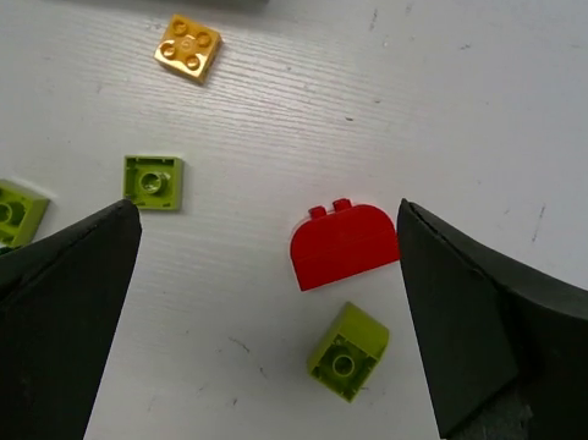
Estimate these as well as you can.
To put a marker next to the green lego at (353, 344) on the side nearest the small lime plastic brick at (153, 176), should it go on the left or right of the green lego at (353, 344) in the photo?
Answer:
left
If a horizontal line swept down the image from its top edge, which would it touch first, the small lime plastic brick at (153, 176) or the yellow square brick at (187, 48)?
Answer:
the yellow square brick
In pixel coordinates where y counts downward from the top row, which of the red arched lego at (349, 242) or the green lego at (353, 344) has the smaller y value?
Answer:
the red arched lego
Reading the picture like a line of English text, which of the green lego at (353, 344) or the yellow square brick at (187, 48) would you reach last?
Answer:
the green lego
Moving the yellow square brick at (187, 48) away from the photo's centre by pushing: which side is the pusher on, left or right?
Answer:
right
